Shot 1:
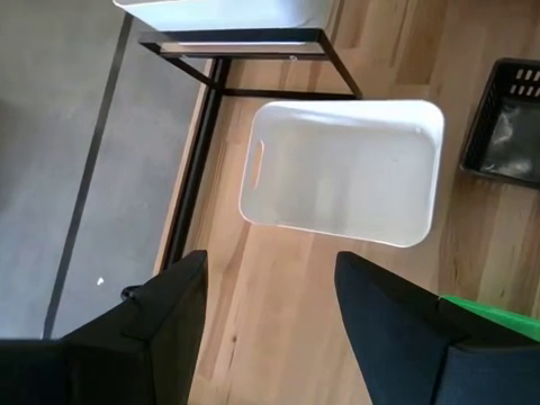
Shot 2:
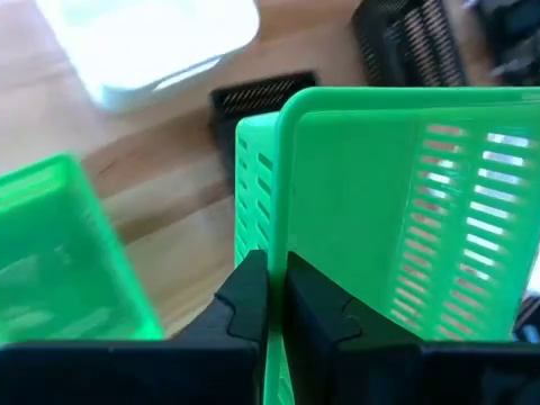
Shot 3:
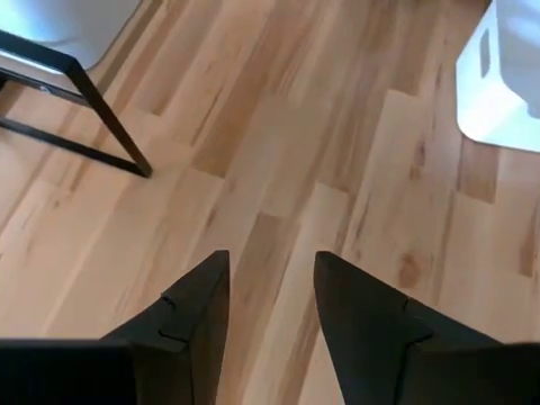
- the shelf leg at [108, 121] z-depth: 25.6 centimetres
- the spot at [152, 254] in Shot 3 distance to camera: 33.8 centimetres
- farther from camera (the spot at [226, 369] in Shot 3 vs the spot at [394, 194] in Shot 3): The spot at [394, 194] in Shot 3
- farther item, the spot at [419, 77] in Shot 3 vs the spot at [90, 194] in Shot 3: The spot at [419, 77] in Shot 3
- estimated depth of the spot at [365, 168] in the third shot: 39.1 centimetres
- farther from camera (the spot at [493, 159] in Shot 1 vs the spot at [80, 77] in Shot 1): The spot at [80, 77] in Shot 1
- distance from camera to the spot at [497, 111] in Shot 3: 36.8 centimetres
